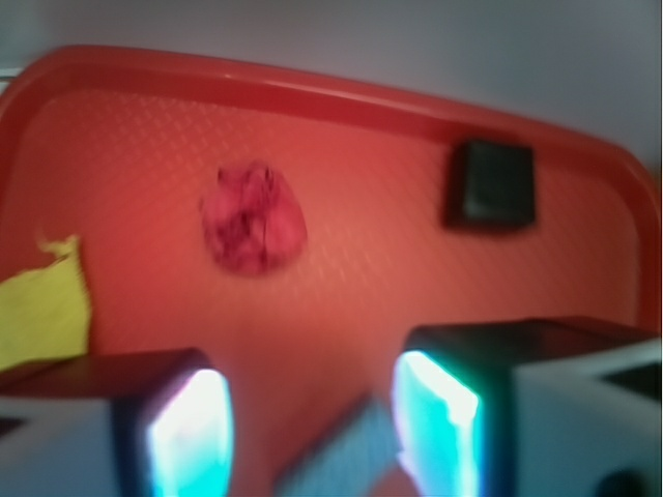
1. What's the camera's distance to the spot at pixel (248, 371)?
17.6 cm
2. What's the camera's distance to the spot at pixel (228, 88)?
18.5 cm
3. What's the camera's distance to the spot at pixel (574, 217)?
20.2 cm
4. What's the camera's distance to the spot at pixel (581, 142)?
19.4 cm
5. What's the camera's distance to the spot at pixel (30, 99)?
18.1 cm
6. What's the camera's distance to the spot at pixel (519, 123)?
19.1 cm
